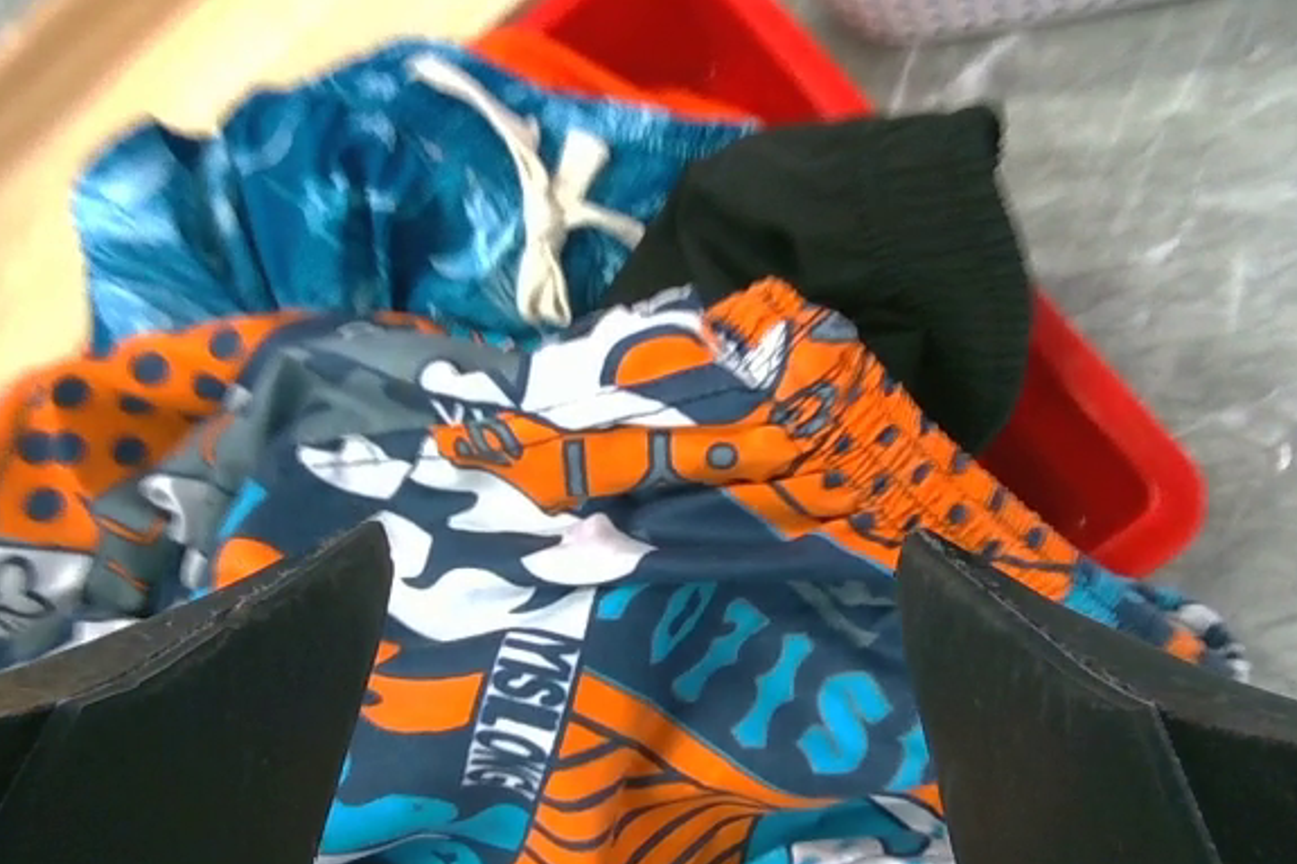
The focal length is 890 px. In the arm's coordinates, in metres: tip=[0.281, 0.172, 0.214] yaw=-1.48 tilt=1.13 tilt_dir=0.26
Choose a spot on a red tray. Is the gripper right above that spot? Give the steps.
Red tray: at (662, 7)
Going straight down, the gripper lands at: (744, 574)
Gap right in the image ≈ -0.053 m
Gap up in the image ≈ 0.232 m
Image right, in the arm's axes = (cos(yaw), sin(yaw)) = (cos(-1.48), sin(-1.48)) = (0.091, -0.996)
Image up, in the arm's axes = (-sin(yaw), cos(yaw)) = (0.996, 0.091)
Move = gap right × image right + gap up × image up = -0.053 × (0.091, -0.996) + 0.232 × (0.996, 0.091) = (0.226, 0.074) m
Target = tip + move = (0.281, 0.172) + (0.226, 0.074) = (0.507, 0.246) m
Distance to move = √(0.226² + 0.074²) = 0.238 m
Lined up (within 0.02 m)? 0.238 ≥ 0.02, so no
